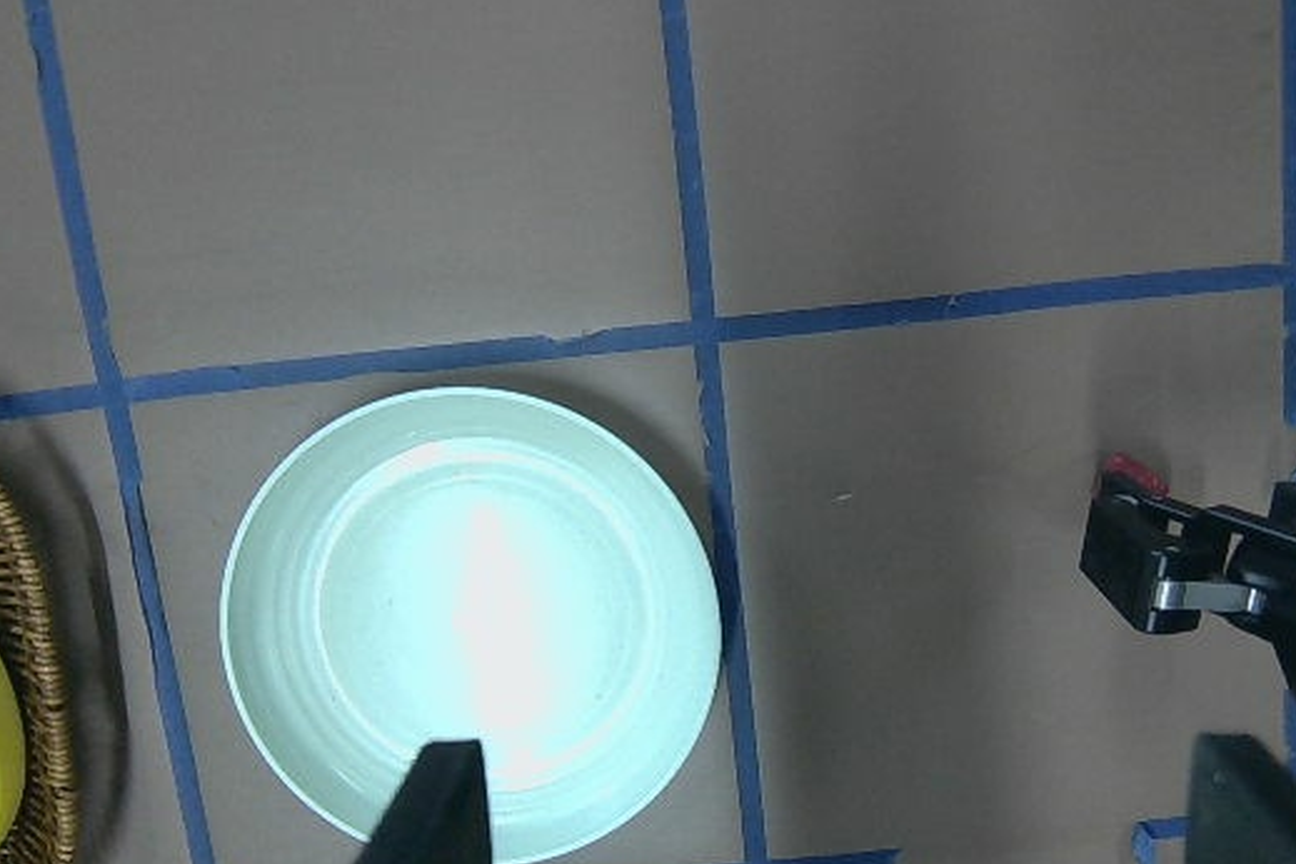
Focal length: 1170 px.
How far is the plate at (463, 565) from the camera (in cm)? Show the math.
True size ≈ 19.6 cm
Opposite edges: (227, 575), (714, 669)
Apparent size = √((714 - 227)² + (669 - 575)²) = 496 px
Distance from the camera = focal length · true size / apparent size = 1170 · 19.6 / 496 = 46.2 cm
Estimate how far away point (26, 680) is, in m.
0.46
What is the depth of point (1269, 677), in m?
0.50
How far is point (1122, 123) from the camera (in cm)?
45.5
